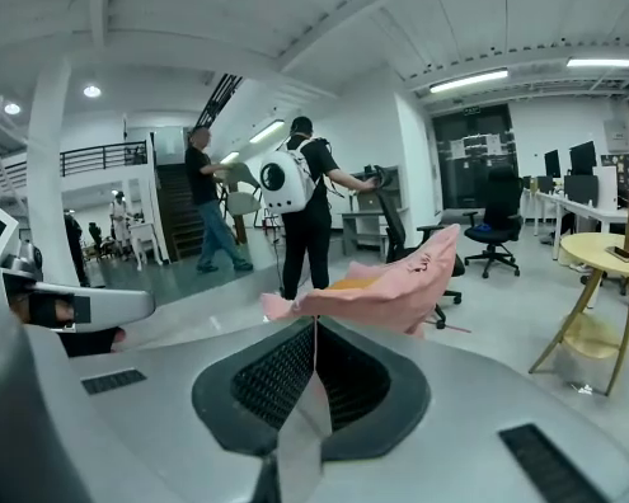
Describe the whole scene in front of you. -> My gripper is in the foreground, with a crumpled pink item at its tip. Beyond it is a bright, white-walled office where two people in dark tops stand near some chairs, one of them wearing a white backpack. There are desks with monitors and a small round yellow table on the right, and a staircase and railing on the left.
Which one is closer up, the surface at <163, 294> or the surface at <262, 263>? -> surface at <163, 294>
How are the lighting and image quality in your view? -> Brightly lit indoors, wide-angle distortion, slightly soft
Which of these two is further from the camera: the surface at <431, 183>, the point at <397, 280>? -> surface at <431, 183>
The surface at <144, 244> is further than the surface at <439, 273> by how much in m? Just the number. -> 2.64
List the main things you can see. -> Gripper, pink item, people, white backpack, office chairs, desks, monitors, round table, stairs
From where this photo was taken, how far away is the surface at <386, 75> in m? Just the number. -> 1.96
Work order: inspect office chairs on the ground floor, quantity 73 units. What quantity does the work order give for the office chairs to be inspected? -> The work order gives a quantity of 73 units.
